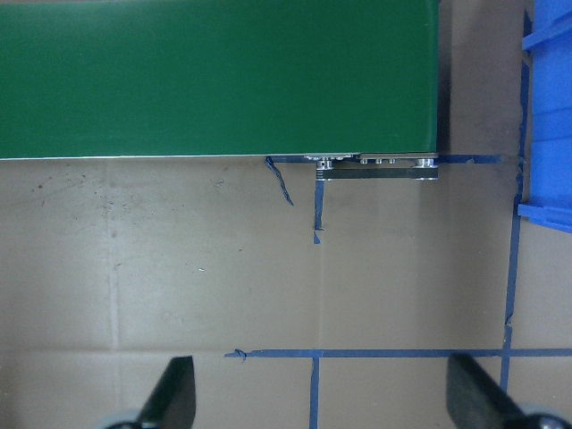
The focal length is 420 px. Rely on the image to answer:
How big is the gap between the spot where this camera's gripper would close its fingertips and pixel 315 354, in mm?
376

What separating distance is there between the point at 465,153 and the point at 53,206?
493 mm

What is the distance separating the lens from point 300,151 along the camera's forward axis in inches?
16.42

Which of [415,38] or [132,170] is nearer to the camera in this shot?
[415,38]

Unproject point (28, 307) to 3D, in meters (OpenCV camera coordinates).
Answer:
(-0.318, 0.114, 0.508)

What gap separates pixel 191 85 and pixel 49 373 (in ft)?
1.31

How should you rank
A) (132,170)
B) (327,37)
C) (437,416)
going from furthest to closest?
(437,416), (132,170), (327,37)

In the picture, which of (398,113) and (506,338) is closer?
(398,113)

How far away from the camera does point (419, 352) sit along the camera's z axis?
0.52 meters

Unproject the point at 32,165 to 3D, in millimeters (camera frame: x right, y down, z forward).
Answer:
(-300, -57, 488)

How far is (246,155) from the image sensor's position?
0.42 metres

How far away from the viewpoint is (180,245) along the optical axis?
1.641ft

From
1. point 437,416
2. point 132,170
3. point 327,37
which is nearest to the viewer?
point 327,37

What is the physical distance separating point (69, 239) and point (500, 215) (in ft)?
1.70

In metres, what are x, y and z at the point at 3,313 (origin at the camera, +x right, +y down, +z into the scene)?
(-0.350, 0.121, 0.508)

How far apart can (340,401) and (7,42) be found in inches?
21.44

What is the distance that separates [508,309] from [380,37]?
0.36 m

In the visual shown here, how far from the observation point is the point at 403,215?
0.50m

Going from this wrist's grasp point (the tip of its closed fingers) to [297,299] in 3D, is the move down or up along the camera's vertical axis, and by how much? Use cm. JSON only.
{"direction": "down", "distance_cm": 4.7}

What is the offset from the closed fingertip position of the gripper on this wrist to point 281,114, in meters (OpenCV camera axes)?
(-0.018, -0.157, 0.255)

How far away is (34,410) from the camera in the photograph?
0.52 metres

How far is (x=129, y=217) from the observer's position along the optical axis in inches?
19.53

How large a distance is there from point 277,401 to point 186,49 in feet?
1.39

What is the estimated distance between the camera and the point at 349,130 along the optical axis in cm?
41.6

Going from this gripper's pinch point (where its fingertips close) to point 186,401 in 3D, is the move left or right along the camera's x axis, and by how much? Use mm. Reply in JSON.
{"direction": "left", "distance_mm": 45}

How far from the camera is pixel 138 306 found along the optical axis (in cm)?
50.9
